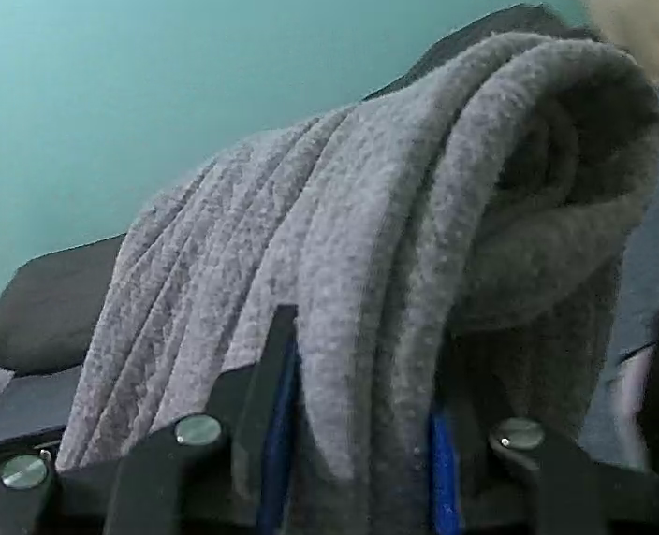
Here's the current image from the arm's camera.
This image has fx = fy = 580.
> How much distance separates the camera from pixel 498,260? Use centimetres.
11.1 centimetres
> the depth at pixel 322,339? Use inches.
3.7 inches
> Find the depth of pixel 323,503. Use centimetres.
8.8 centimetres
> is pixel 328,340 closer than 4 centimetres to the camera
no
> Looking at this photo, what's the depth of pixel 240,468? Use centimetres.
7.7 centimetres
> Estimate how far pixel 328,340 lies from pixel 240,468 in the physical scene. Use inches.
1.0 inches
